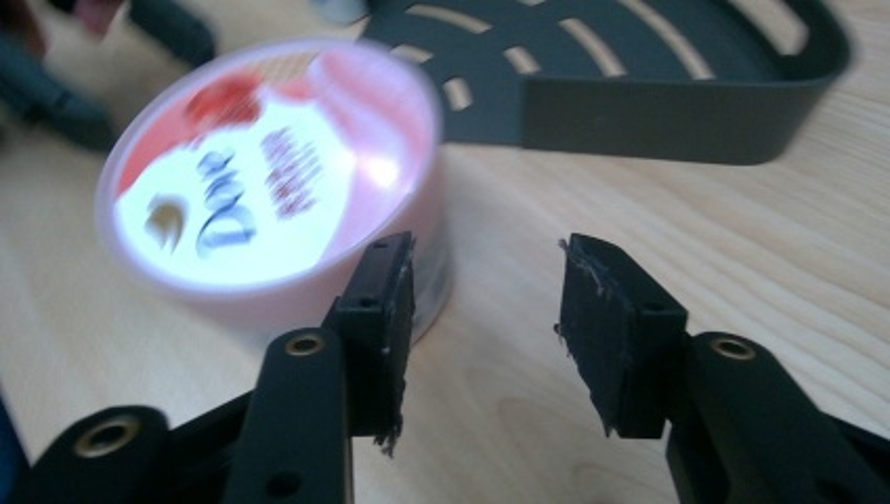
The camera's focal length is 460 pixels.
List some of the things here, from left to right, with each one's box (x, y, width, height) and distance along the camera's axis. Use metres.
1. pink round container: [97, 40, 354, 298], 0.116 m
2. dark gray plastic basket: [363, 0, 487, 164], 0.166 m

